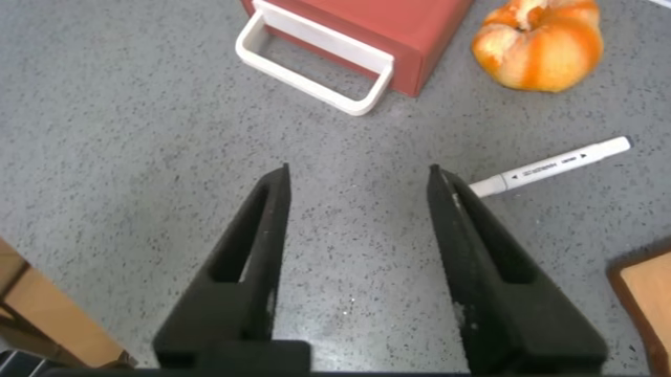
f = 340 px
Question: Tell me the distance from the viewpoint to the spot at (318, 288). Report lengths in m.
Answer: 0.305 m.

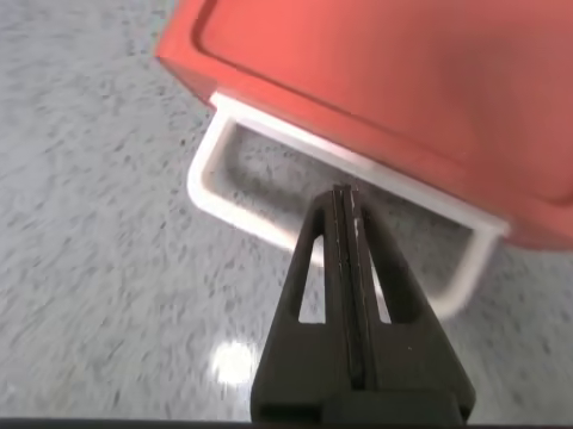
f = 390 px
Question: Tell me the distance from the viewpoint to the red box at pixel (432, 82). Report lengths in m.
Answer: 0.151 m.

